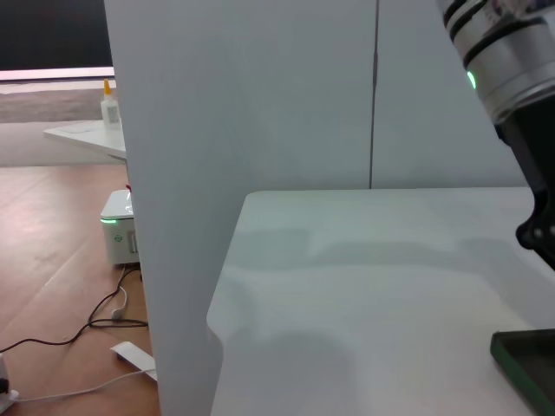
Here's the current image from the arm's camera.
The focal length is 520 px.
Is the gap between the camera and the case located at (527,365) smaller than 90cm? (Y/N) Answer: Y
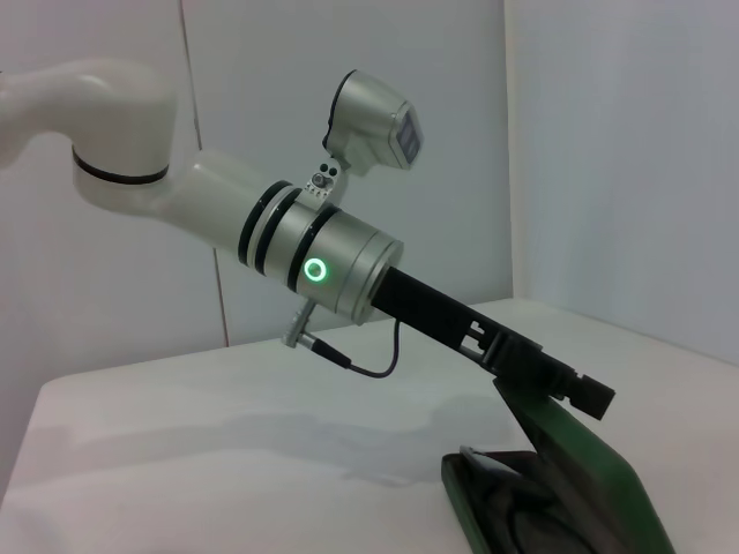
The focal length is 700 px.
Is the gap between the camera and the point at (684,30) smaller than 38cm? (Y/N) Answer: N
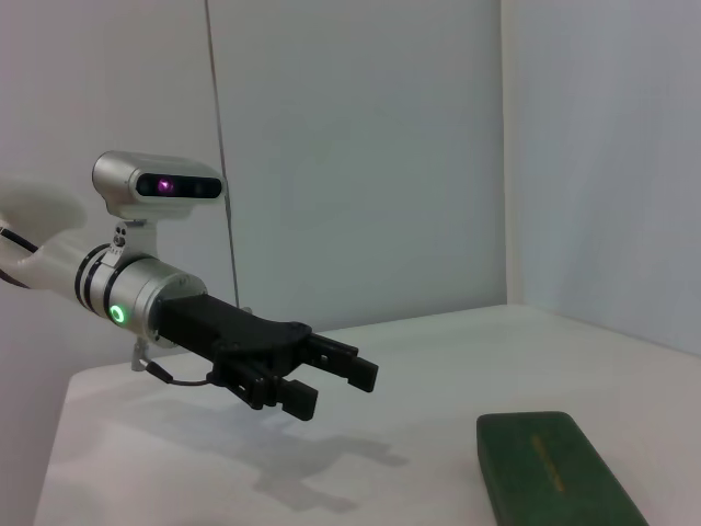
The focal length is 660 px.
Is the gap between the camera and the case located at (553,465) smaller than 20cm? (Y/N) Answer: N
